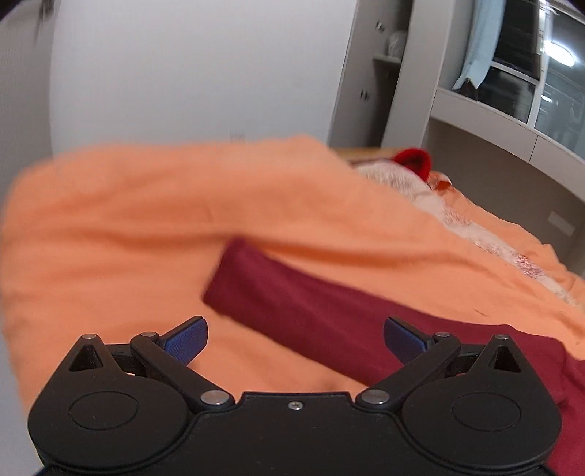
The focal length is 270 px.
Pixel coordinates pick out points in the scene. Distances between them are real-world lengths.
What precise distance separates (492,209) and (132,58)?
2.35 m

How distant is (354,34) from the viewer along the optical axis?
1294mm

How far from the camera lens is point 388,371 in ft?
0.71

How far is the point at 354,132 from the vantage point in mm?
1838

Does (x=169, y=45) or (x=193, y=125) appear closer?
(x=169, y=45)

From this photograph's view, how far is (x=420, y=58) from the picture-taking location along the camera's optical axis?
1.25 meters

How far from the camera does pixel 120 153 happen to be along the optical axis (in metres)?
0.34

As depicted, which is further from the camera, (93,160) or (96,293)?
(93,160)

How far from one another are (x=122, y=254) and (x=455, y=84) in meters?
2.02

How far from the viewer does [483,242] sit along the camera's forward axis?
0.60 meters

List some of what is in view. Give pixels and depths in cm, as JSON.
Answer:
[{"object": "cuff", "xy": [226, 278], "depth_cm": 25.0}]

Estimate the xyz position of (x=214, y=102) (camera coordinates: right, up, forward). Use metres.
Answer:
(-0.380, 0.693, 1.093)

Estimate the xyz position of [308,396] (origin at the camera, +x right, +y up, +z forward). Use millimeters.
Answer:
(3, -36, 61)

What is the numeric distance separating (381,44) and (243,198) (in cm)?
194.0

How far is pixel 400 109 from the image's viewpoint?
4.895 feet

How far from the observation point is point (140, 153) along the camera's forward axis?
34.8 cm

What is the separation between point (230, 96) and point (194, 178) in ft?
3.51

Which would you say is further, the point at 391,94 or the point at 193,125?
the point at 391,94
